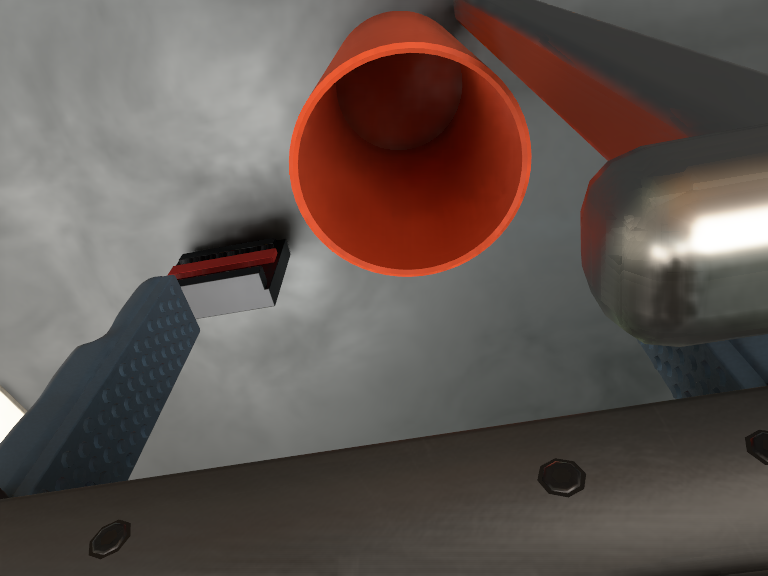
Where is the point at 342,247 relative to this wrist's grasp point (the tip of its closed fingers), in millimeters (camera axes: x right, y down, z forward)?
(-11, -7, 17)

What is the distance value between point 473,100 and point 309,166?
8.7 centimetres

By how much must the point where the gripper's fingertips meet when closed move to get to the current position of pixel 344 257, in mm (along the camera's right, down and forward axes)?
(-11, -4, 17)

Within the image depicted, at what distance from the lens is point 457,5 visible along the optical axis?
8.88 inches

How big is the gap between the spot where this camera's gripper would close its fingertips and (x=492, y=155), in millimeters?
66

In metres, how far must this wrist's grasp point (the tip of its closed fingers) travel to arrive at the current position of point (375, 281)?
0.162

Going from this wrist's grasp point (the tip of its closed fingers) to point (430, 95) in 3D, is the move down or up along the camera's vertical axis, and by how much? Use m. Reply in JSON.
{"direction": "up", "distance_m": 0.082}

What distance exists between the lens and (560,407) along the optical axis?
36.4 centimetres

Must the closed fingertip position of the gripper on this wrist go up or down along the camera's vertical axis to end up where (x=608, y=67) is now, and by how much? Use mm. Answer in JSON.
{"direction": "up", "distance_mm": 24}

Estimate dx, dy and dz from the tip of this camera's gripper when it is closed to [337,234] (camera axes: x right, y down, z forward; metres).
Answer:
(-0.013, -0.011, 0.021)

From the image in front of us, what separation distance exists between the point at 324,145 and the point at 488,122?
0.197 ft

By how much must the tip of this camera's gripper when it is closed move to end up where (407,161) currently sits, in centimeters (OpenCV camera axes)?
(1.2, -5.2, 10.0)

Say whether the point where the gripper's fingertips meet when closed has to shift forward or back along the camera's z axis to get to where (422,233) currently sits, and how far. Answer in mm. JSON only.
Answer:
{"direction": "forward", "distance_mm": 40}

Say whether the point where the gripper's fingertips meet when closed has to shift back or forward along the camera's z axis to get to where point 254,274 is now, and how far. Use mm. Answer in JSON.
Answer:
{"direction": "forward", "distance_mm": 99}

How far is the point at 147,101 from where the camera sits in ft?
0.862

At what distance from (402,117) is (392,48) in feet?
0.396

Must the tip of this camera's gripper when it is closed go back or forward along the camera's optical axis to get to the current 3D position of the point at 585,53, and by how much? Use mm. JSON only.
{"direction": "back", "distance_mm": 68}

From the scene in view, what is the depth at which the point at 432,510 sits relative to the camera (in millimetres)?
57

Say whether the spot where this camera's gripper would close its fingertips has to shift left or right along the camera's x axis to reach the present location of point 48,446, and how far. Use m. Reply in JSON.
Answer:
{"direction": "left", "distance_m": 0.059}

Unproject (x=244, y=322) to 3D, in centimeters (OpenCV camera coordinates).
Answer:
(-8.3, 2.0, 32.9)
